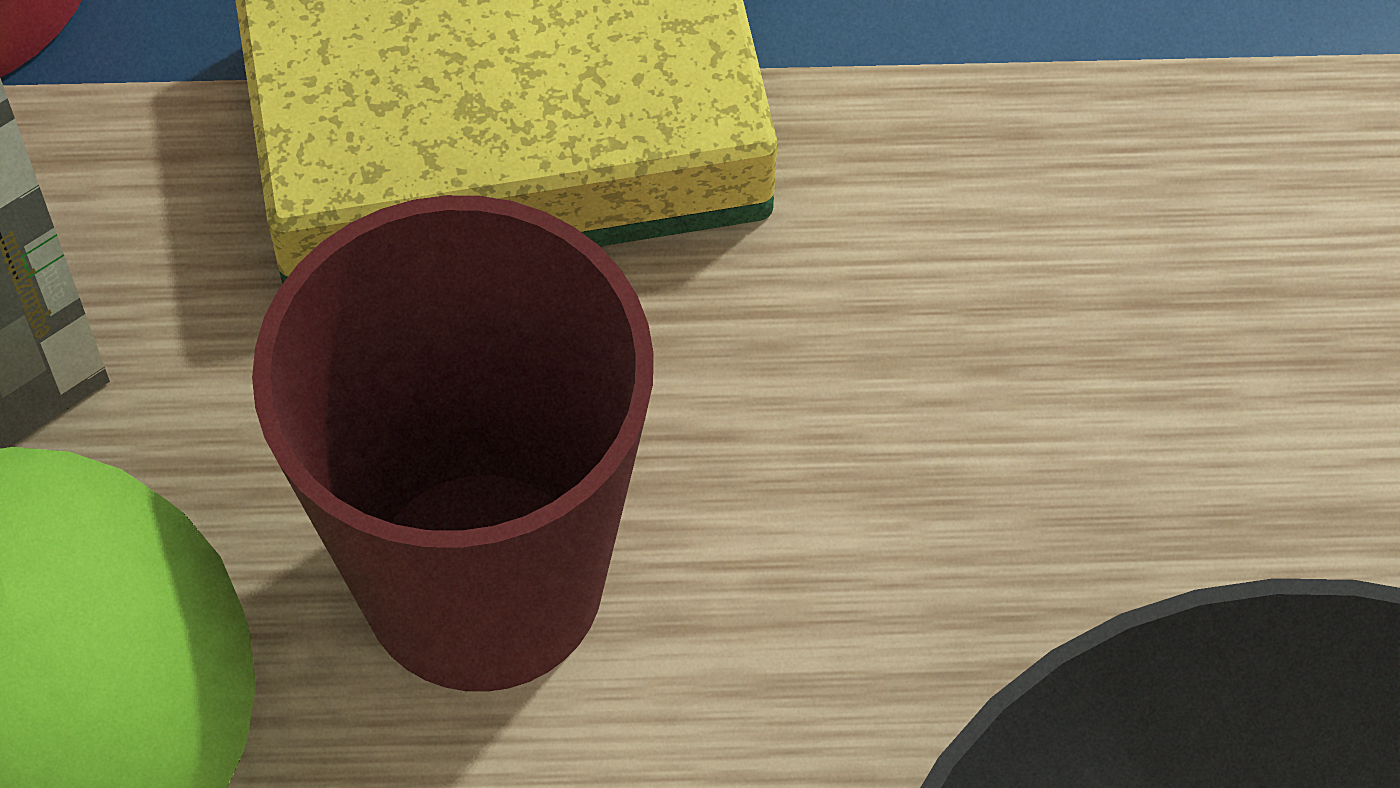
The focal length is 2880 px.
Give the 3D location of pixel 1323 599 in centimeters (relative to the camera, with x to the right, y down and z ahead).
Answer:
(10.8, 3.6, 49.8)

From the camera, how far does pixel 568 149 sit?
0.57 m

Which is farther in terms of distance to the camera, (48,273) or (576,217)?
(576,217)

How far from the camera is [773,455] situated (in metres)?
0.57

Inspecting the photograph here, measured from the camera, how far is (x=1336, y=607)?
0.50 m

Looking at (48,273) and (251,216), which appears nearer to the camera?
(48,273)

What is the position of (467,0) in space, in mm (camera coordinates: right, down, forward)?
(-47, -80, 583)

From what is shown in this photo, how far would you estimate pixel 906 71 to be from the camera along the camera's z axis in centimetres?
60.9

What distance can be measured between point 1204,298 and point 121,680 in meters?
0.24

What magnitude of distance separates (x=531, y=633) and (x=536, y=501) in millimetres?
47

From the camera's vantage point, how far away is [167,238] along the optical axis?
0.59 metres

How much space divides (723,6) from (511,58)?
4.4 centimetres

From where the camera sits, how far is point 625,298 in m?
0.48

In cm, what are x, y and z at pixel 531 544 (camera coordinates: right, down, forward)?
(-2.7, 2.5, 46.9)

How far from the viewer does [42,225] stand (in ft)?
1.69

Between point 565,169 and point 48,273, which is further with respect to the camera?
point 565,169

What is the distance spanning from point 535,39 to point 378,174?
0.04 metres

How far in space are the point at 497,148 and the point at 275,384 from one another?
10.4cm

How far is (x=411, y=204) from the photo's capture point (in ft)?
1.61

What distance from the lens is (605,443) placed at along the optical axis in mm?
517

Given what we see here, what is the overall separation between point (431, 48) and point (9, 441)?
4.48 inches
